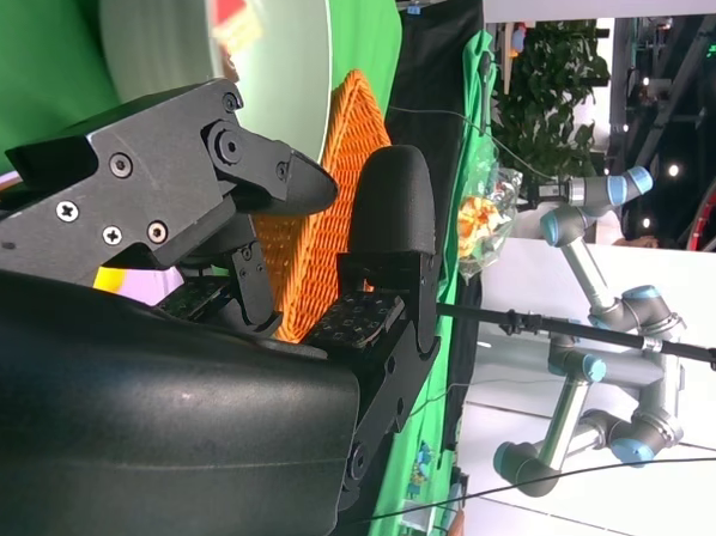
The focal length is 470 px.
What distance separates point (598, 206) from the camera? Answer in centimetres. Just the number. 119.2
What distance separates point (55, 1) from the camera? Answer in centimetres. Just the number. 24.9
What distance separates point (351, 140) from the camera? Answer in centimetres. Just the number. 54.4
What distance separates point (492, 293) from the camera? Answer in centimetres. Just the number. 203.6
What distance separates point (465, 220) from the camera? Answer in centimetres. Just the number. 106.0
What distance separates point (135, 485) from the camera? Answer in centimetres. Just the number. 6.4
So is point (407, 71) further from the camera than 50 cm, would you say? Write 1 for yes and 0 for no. 1
